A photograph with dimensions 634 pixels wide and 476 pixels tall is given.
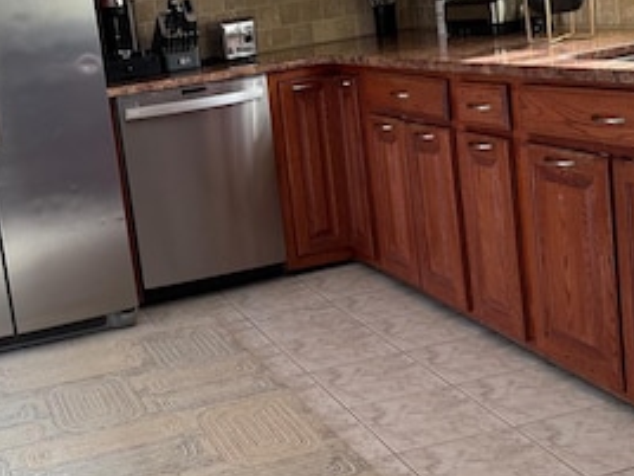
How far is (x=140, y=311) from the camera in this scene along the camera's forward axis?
398 centimetres

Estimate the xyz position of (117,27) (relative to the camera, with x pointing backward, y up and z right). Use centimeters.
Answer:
(-400, 85, -81)

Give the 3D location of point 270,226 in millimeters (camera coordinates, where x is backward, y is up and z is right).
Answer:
(-4064, 49, -190)

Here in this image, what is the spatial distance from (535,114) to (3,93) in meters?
1.80

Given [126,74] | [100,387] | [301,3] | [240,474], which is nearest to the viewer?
[240,474]

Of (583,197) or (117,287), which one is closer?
(583,197)

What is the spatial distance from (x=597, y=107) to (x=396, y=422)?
97cm

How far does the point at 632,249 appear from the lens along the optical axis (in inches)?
100

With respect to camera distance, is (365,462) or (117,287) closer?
(365,462)

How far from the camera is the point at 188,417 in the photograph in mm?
2938

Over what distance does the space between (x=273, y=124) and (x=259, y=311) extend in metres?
0.74

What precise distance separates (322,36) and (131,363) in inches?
76.4

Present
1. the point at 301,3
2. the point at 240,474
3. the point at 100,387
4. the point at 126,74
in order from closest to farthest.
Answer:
the point at 240,474, the point at 100,387, the point at 126,74, the point at 301,3

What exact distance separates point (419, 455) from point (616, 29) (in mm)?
1587

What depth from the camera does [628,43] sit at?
2.93 meters

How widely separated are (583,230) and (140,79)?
6.12ft

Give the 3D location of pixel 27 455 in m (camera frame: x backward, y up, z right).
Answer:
(-2.77, -0.61, -0.81)

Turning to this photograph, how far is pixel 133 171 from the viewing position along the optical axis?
3.79 m

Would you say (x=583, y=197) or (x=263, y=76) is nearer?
(x=583, y=197)

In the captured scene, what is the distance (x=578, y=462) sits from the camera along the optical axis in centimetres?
251

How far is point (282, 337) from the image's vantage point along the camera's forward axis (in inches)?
139

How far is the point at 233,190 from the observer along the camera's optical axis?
396cm

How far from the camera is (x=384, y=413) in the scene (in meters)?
2.86
